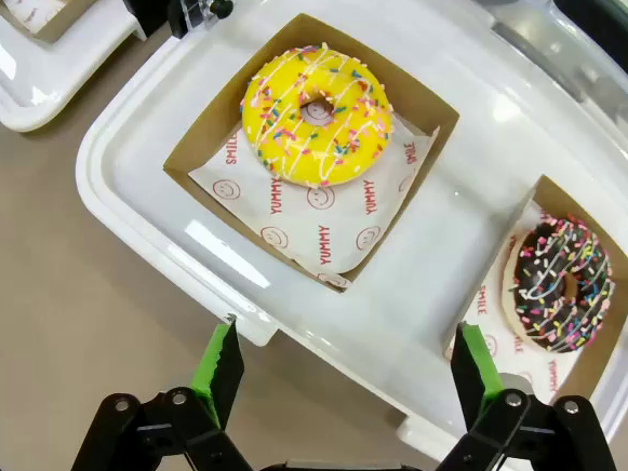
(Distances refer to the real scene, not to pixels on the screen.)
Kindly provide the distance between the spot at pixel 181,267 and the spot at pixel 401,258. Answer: 14 centimetres
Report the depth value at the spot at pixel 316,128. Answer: 23 centimetres
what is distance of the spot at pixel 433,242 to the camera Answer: 26 centimetres
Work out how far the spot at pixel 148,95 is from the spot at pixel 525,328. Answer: 29 centimetres
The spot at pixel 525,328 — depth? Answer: 22 centimetres
